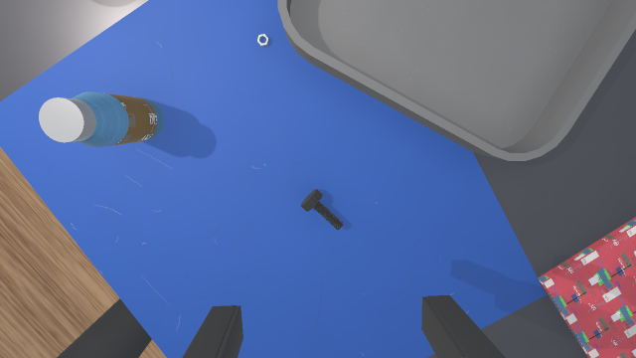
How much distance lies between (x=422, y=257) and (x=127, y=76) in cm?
35.6

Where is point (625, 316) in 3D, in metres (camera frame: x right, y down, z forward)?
(0.344, 0.154, 0.366)

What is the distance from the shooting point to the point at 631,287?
359mm

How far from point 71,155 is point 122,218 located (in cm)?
8.0

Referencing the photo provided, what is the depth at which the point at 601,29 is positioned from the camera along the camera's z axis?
305 millimetres

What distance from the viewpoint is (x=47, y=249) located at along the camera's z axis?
1.036 m

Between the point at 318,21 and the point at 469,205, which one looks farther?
the point at 469,205

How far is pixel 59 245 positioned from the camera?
103.4cm

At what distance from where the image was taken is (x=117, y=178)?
0.338m

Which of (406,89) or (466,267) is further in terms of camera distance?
(466,267)

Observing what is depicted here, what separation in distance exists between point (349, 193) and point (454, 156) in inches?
4.54

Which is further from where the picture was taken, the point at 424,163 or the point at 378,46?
the point at 424,163

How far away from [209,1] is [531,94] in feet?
1.069

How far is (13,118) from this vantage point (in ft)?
1.069

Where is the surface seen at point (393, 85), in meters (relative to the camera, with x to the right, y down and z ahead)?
(0.074, -0.092, 0.322)

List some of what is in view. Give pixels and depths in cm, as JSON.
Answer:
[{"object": "nut", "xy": [260, 37], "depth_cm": 31.2}, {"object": "bolt", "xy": [320, 208], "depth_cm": 33.0}, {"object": "bottle", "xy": [101, 119], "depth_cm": 24.0}]

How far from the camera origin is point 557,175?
345 millimetres

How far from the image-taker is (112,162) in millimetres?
335
